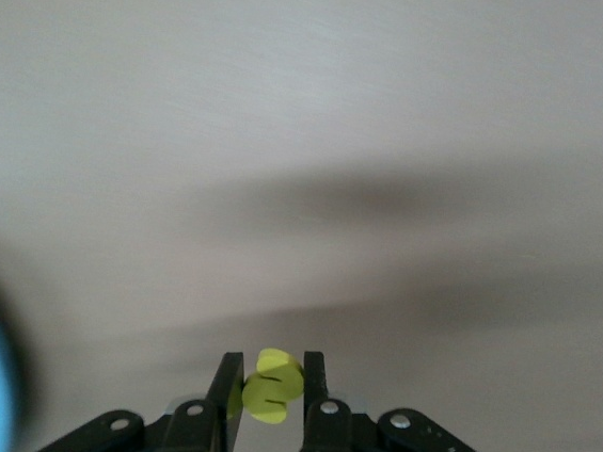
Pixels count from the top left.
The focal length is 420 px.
Does the spot at pixel column 64, row 401 appear closer to the camera than the spot at pixel column 156, row 62 in this picture? Answer yes or no.
Answer: no
Does the spot at pixel column 539, row 2 appear closer to the camera than the spot at pixel column 581, row 372 in this picture? Answer yes or no.
Answer: yes
What's the distance to the spot at pixel column 102, row 71 from the camera position?
Answer: 200 mm
What's the range from the camera to the spot at pixel column 208, row 135?
Answer: 203 mm
What's the distance from my viewpoint to the spot at pixel column 572, row 164?
Answer: 193 mm
Could you work out the distance between the spot at pixel column 156, row 62 and the spot at pixel column 539, row 2?
Answer: 177 mm
How far are the spot at pixel column 572, row 164 and the spot at pixel column 581, row 372 from each other?
Answer: 109 mm
